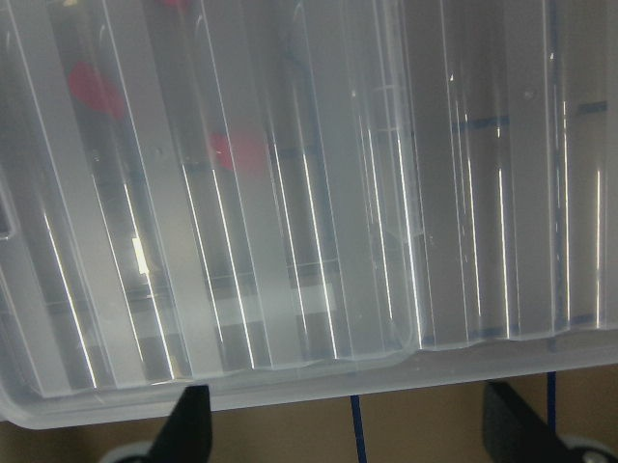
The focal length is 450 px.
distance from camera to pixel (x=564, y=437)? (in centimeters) Approximately 56.0 centimeters.
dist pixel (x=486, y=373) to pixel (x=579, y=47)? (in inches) It's about 13.4 inches.
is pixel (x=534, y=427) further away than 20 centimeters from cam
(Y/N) N
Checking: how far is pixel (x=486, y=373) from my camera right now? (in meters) Looks like 0.359 meters.
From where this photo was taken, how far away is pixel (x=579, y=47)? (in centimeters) I'd estimate 45.1 centimeters.
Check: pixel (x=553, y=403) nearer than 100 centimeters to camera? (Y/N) Y
